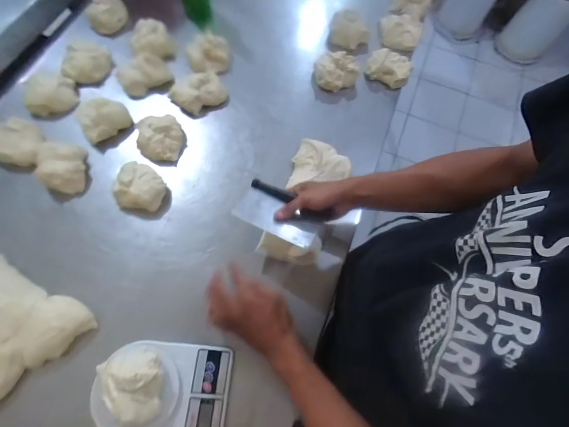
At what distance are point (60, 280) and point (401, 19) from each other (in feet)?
3.31

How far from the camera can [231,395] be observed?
0.52 m

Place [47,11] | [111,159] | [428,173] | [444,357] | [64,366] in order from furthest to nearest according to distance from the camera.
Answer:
[47,11]
[111,159]
[64,366]
[428,173]
[444,357]

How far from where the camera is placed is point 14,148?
2.142 feet

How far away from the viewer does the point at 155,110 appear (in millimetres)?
780

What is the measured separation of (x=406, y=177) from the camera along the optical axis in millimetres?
491

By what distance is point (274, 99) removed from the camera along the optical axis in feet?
2.54

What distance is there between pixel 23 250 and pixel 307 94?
0.69 meters

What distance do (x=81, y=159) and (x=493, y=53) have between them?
2497mm

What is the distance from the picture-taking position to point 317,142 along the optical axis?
69.2cm

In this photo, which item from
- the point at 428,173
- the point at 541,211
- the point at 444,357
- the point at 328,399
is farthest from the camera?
the point at 428,173

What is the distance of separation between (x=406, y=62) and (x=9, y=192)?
0.96m

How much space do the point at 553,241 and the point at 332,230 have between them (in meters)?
0.46

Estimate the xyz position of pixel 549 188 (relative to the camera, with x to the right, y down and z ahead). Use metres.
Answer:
(0.217, -0.020, 0.253)

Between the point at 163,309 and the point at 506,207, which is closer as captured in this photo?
the point at 506,207

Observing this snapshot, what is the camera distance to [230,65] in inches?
31.71

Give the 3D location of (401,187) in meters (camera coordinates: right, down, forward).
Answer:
(0.186, -0.042, 0.492)

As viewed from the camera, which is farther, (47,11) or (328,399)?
(47,11)

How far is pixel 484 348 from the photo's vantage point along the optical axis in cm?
23.3

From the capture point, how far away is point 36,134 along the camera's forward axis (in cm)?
67.7

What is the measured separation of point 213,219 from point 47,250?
0.32 metres

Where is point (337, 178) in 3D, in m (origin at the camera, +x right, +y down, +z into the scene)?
(0.114, -0.075, 0.658)
